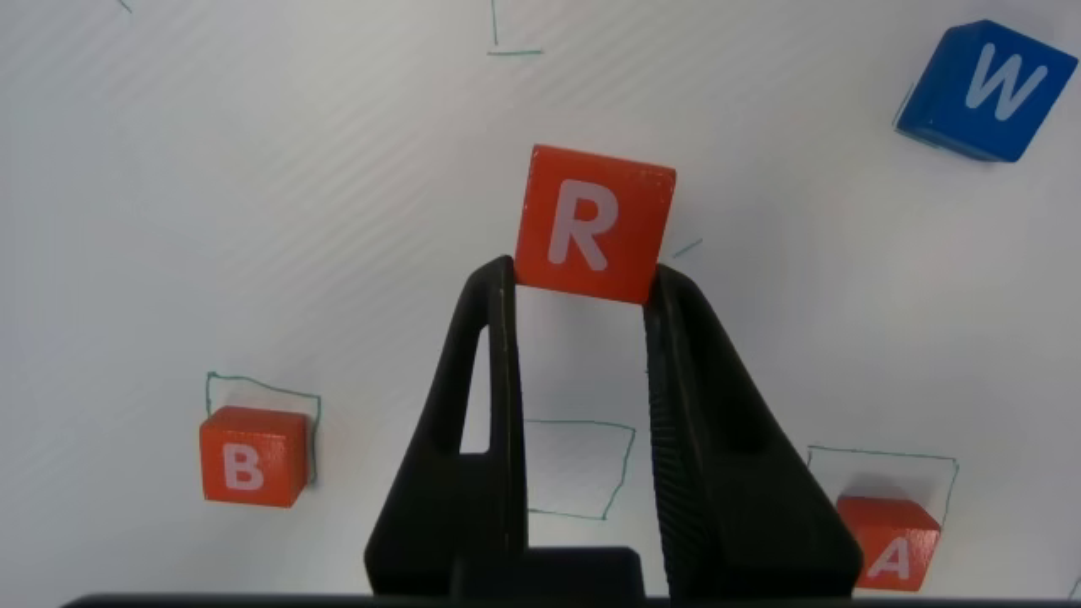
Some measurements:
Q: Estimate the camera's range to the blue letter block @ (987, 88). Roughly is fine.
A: The depth is 15 cm.
